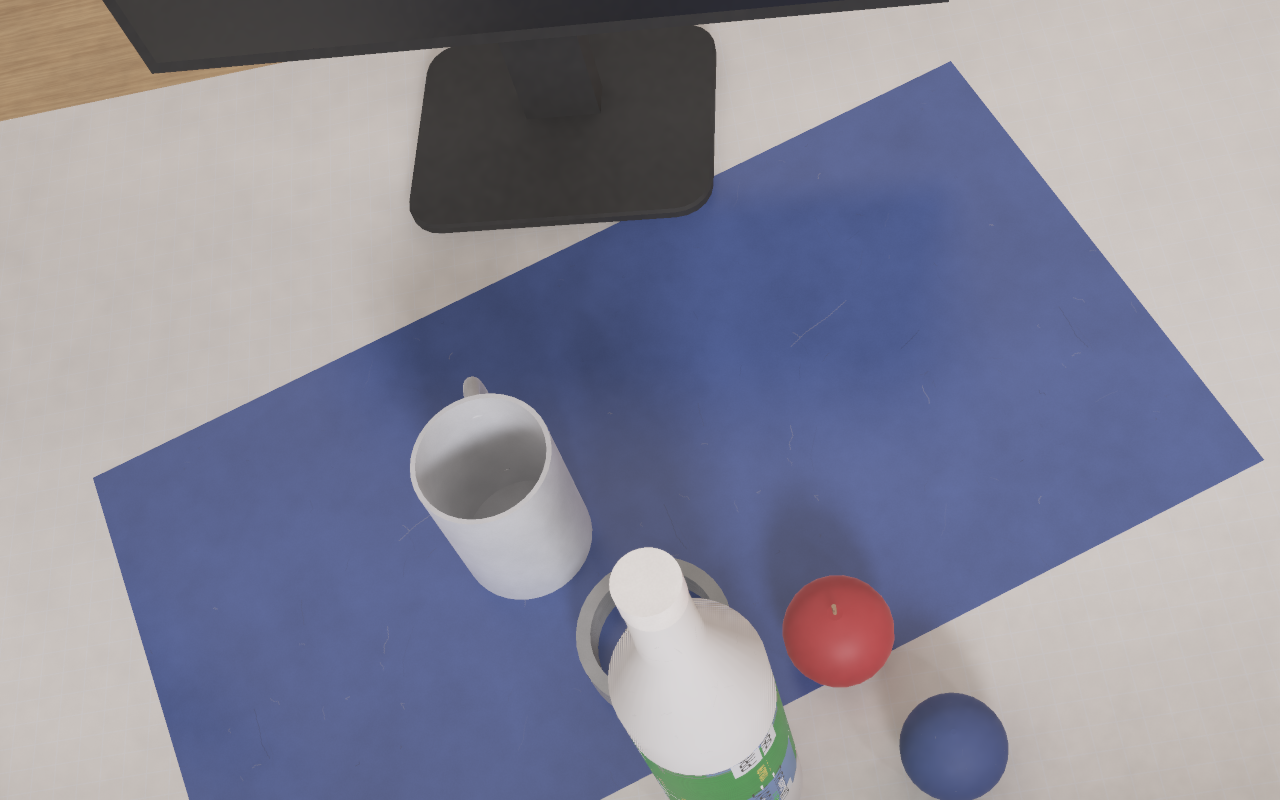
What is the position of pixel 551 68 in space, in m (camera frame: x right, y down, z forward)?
(-0.062, -0.231, 1.085)

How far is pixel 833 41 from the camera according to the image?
113.3cm

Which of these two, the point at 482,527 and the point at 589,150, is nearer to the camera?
the point at 482,527

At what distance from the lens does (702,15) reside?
3.340 ft

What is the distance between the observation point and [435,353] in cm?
106.3

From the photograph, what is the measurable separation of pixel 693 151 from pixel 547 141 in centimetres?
10.8

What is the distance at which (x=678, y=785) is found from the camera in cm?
76.6

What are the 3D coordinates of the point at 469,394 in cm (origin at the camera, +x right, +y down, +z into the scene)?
(-10.1, -0.3, 92.4)

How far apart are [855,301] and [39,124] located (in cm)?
67.0

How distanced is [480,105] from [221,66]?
0.19 meters

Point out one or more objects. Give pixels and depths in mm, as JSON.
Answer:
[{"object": "mug", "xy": [490, 478], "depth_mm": 983}, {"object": "bottle", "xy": [697, 689], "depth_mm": 684}]

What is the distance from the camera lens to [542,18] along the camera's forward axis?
102.6 centimetres

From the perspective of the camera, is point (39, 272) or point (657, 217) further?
point (39, 272)

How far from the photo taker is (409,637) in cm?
96.5

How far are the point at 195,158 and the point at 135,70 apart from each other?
1369mm

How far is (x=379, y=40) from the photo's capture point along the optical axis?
1052mm

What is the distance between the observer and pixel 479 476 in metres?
0.97
